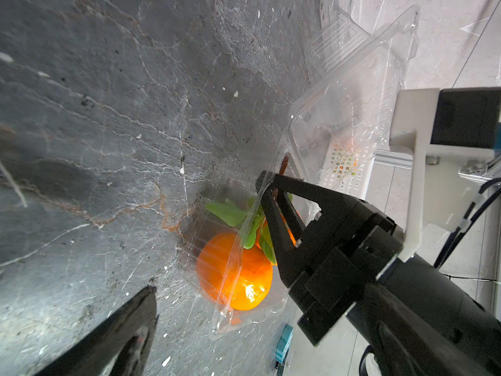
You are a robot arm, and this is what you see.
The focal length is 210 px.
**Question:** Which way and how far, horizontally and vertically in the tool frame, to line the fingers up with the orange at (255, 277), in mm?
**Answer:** 5 millimetres left, then 50 millimetres down

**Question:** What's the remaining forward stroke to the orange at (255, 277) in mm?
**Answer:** 55 millimetres

